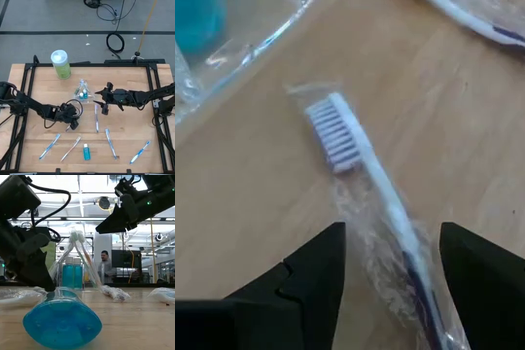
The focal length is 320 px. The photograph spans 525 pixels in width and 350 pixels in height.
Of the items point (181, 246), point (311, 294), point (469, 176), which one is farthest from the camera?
point (469, 176)

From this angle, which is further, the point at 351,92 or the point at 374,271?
the point at 351,92

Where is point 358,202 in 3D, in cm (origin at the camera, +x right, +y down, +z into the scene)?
(0.3, 1.0, 11.6)

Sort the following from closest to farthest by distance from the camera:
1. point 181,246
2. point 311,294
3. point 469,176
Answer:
point 311,294 → point 181,246 → point 469,176

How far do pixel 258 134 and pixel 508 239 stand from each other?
0.341ft

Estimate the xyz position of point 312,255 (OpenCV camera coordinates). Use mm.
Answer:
(-9, 20, 79)

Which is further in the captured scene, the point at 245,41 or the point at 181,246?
the point at 245,41

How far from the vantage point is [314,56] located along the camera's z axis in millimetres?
136

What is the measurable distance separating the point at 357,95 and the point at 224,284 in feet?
0.283

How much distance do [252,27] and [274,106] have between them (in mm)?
40

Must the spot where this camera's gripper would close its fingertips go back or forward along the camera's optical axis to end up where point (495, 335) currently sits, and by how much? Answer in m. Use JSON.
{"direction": "back", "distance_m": 0.039}

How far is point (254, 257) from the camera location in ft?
0.339

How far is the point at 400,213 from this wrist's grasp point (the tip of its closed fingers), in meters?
0.010

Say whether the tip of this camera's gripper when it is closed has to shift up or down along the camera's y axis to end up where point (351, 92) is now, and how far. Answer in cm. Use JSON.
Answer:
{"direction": "up", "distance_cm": 5.5}

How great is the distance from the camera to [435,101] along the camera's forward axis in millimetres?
138

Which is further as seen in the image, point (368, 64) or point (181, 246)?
point (368, 64)

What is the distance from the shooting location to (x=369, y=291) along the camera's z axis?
0.344ft

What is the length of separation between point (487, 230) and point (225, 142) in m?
0.104

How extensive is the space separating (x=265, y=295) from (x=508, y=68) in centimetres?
15.2

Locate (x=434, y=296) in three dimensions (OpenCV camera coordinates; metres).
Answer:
(0.030, 0.042, 0.107)

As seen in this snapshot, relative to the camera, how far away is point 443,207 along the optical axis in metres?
0.120

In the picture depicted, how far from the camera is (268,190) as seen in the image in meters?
0.112

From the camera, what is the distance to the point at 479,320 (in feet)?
0.253

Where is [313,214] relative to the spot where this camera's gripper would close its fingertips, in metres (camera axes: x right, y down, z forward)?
(-0.027, -0.006, 0.003)

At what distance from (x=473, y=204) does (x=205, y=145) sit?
0.103 m

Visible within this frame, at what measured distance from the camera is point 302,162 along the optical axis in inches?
4.64

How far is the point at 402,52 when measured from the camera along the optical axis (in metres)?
0.145
